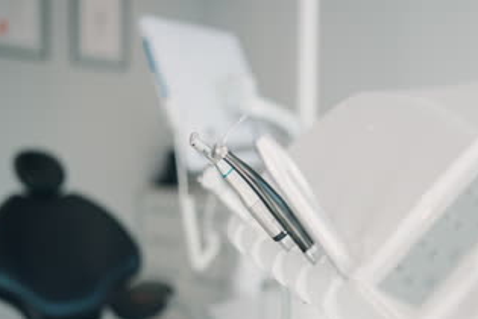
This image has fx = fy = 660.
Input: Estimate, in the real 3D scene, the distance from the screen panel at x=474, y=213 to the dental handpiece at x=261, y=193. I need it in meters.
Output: 0.179m.
